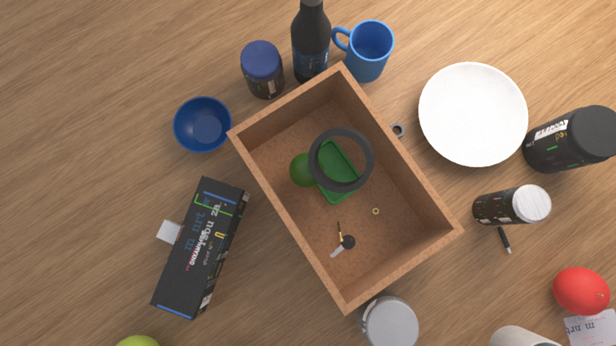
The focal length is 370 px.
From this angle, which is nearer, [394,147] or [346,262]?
[394,147]

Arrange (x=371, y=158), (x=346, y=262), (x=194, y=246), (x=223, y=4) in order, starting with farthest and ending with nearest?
(x=223, y=4)
(x=346, y=262)
(x=194, y=246)
(x=371, y=158)

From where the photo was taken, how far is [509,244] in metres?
0.610

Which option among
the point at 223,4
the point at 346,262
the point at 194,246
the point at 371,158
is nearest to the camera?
the point at 371,158

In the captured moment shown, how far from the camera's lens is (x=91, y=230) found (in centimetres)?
61.9

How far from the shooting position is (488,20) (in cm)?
68.6

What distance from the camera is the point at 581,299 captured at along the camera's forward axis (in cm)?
54.3

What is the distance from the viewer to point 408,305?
0.519m

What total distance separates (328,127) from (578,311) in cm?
47.9

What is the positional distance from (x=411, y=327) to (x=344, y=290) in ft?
0.382

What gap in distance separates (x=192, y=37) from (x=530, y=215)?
62.5 cm

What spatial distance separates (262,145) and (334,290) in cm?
28.0

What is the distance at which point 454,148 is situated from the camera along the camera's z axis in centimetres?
63.6

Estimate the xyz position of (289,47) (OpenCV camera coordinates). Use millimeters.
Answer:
(-34, -231, 675)

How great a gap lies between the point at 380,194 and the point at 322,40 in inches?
10.60

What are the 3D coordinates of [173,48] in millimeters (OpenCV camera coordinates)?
(-247, -229, 674)

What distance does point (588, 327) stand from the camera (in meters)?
0.595

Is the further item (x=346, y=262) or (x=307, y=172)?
(x=346, y=262)

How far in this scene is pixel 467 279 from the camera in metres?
0.608

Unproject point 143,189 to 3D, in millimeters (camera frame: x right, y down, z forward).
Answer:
(-283, 28, 631)

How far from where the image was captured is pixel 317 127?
64.7cm

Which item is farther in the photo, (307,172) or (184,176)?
(184,176)

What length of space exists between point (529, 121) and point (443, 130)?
0.514 feet
